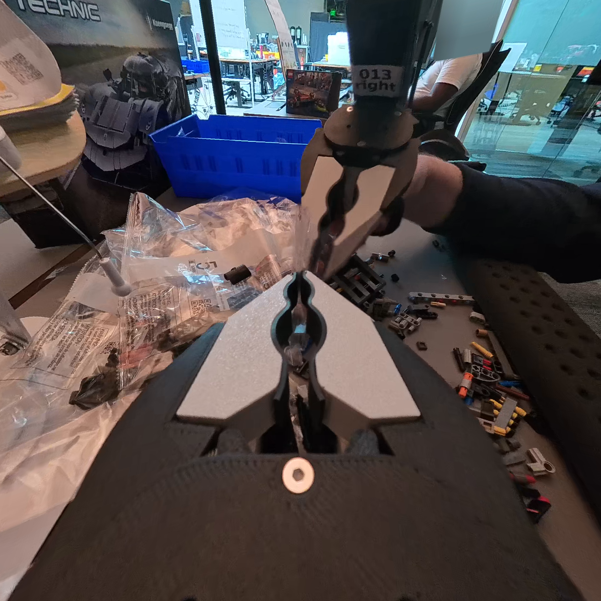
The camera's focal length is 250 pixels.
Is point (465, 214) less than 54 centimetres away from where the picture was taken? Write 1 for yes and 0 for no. 1
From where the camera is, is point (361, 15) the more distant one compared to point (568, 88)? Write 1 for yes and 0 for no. 0
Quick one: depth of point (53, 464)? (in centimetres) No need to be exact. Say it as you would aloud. seventeen centimetres
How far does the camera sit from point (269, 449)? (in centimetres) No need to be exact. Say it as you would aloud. eighteen centimetres
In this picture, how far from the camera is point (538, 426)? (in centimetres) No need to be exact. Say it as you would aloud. twenty centimetres
